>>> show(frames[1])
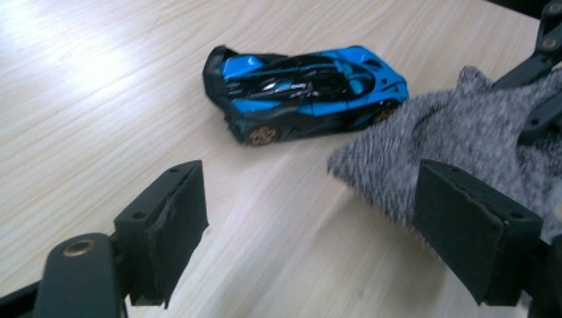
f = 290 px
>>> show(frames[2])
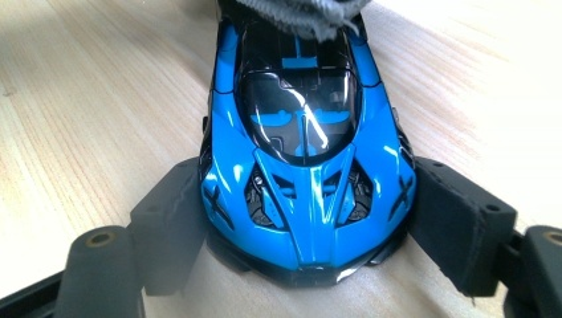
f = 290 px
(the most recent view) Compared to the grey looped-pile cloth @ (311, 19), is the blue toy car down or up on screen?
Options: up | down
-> down
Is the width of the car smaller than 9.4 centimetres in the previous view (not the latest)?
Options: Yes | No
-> Yes
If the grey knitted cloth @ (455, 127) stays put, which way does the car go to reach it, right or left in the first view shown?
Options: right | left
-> right
